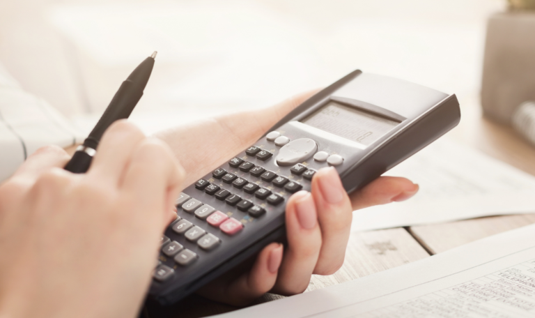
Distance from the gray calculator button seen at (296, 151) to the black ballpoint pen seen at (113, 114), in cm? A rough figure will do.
roughly 8 centimeters

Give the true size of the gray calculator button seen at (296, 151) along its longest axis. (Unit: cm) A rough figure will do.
roughly 2 centimeters

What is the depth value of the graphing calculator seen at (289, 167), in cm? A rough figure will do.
roughly 28 centimeters

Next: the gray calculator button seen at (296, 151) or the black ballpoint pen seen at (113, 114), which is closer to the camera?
the black ballpoint pen

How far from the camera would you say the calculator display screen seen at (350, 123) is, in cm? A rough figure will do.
roughly 30 centimeters

